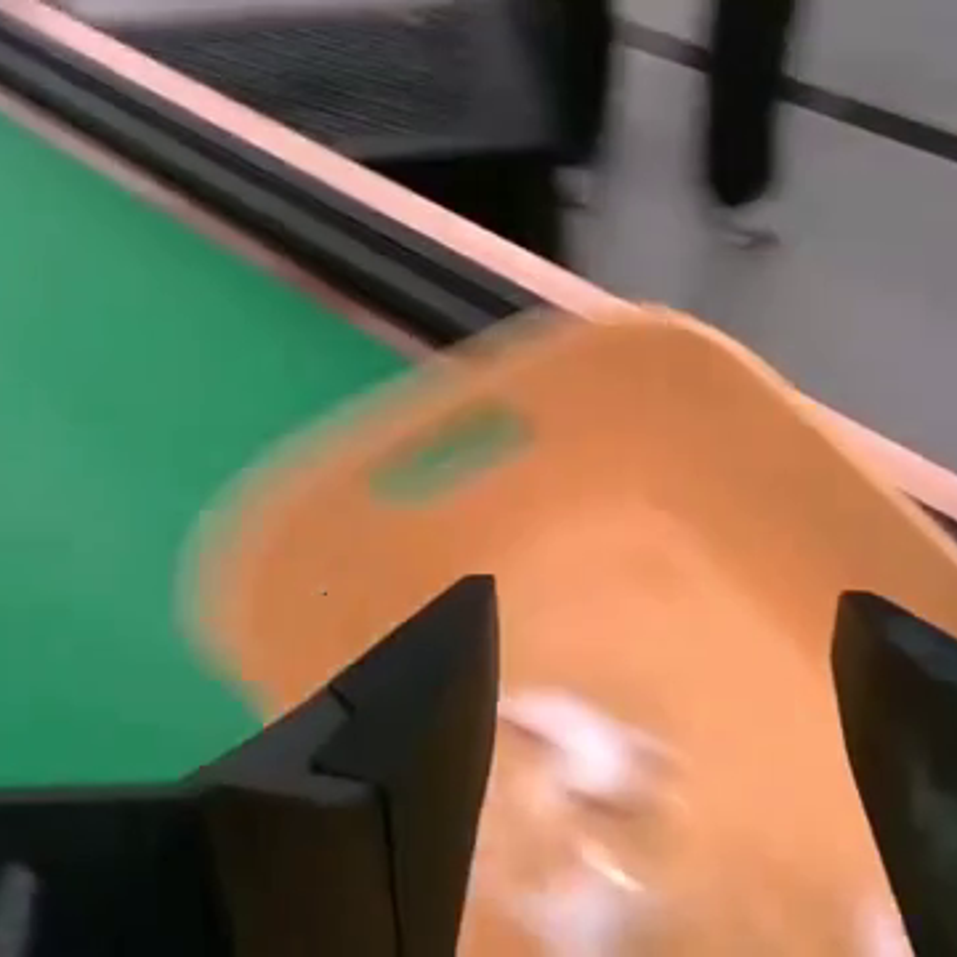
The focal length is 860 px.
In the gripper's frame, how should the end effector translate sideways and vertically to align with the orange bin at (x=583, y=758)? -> Left by 12mm / down by 58mm.
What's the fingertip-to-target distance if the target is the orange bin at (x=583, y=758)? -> 76mm.
